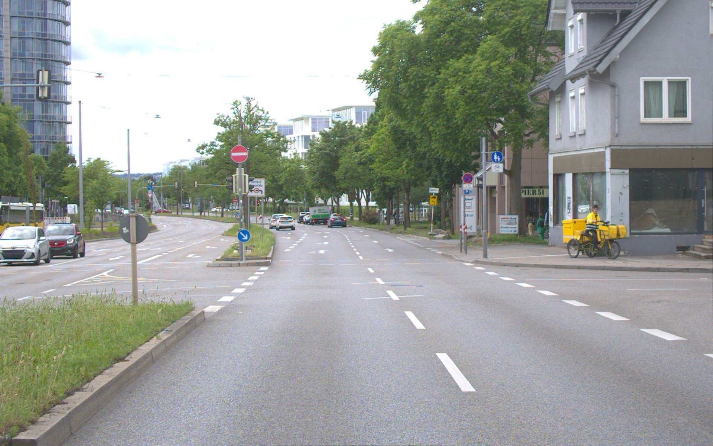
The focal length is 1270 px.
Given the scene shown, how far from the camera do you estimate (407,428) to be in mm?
9317

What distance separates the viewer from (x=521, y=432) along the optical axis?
359 inches

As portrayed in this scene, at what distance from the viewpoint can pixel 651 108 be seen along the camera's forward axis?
41.7 m

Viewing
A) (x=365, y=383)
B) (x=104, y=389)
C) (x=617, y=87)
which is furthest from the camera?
(x=617, y=87)

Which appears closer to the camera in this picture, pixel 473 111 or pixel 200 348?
pixel 200 348

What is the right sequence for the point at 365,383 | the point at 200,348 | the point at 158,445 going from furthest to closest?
the point at 200,348 → the point at 365,383 → the point at 158,445

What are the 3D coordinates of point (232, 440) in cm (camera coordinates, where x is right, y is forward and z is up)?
(-84, 875, -152)

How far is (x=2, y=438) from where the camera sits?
7927 millimetres

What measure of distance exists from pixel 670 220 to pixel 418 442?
1402 inches

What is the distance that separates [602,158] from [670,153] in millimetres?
3275

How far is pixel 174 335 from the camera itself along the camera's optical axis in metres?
14.5

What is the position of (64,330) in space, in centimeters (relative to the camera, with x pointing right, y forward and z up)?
(-280, 1229, -108)

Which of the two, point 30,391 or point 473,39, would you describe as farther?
point 473,39

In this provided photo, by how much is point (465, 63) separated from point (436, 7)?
6.84m

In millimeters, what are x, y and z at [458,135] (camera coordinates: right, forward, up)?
(4781, 58154, 3779)

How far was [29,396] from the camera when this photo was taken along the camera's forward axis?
8.73 metres

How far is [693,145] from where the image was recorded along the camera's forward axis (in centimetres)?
4163

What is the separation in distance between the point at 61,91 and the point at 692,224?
20943 mm

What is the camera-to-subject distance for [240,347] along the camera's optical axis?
14604 mm

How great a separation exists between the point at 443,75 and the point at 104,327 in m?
46.2

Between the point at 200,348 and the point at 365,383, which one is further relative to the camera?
the point at 200,348

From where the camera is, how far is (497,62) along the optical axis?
185 ft

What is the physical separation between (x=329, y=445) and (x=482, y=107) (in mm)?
48845
